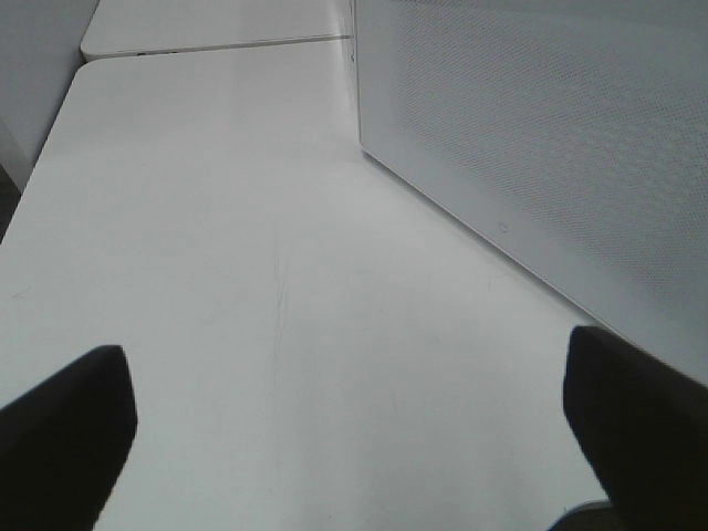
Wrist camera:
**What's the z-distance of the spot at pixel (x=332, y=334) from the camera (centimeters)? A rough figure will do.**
42cm.

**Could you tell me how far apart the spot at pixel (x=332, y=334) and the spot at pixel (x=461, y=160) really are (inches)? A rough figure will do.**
7in.

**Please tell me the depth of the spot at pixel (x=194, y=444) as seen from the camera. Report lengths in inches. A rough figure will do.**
15in.

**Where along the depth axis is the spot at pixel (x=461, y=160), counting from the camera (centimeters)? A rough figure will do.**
43cm.

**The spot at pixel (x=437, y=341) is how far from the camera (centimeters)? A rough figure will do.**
41cm.

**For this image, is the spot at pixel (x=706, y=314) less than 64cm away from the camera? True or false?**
True.

